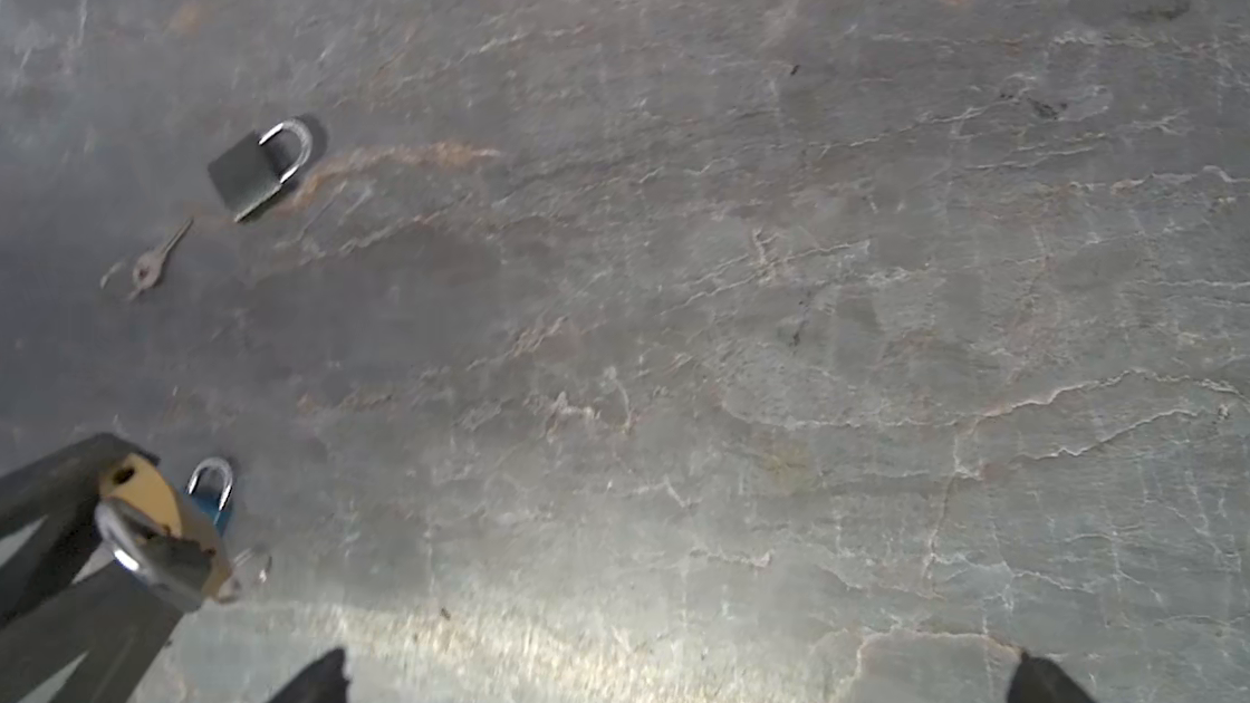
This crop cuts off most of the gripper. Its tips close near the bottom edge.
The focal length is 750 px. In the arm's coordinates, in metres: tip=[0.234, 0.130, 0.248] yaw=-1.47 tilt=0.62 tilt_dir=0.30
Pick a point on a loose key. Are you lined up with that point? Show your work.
Loose key: pixel (161, 254)
Where the gripper would land if it went straight down: (745, 475)
Gap right in the image ≈ -0.290 m
Gap up in the image ≈ 0.098 m
Image right, in the arm's axes = (cos(yaw), sin(yaw)) = (cos(-1.47), sin(-1.47)) = (0.101, -0.995)
Image up, in the arm's axes = (-sin(yaw), cos(yaw)) = (0.995, 0.101)
Move = gap right × image right + gap up × image up = -0.290 × (0.101, -0.995) + 0.098 × (0.995, 0.101) = (0.068, 0.298) m
New position = tip + move = (0.234, 0.130) + (0.068, 0.298) = (0.302, 0.428) m
Length of the move = √(0.068² + 0.298²) = 0.306 m
Lined up (within 0.02 m)? 0.306 ≥ 0.02, so no
